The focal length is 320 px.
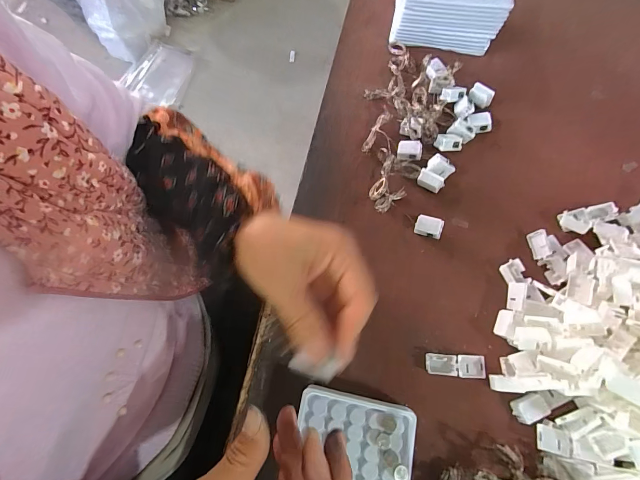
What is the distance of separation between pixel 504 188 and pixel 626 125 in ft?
0.624

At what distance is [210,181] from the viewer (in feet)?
0.856

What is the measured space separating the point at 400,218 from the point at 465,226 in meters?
0.072

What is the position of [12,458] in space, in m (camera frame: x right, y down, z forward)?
(-0.170, 0.121, 0.179)

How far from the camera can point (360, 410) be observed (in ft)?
0.882

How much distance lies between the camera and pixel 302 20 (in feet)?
4.857

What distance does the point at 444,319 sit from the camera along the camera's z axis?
32.2 cm

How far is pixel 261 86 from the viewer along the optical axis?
4.537ft

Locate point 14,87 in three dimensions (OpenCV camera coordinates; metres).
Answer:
(-0.155, -0.077, 0.164)

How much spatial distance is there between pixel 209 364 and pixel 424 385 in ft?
0.751

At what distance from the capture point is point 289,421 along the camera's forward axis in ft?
0.681

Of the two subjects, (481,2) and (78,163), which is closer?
(78,163)

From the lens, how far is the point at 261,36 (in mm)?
1496

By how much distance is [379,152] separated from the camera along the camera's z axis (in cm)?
38.4

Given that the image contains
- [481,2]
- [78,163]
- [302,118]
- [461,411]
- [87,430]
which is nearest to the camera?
[78,163]

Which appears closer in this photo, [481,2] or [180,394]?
[180,394]

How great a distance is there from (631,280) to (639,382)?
88 mm

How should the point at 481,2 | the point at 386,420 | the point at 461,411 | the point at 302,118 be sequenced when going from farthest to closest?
the point at 302,118 > the point at 481,2 > the point at 461,411 > the point at 386,420

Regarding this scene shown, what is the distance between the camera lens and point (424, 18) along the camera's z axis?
41.5cm

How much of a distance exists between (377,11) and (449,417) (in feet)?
1.704

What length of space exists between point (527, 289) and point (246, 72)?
1448 mm

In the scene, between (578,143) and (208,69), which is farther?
(208,69)

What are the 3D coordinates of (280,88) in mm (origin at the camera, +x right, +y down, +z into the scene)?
(-166, -643, 1371)
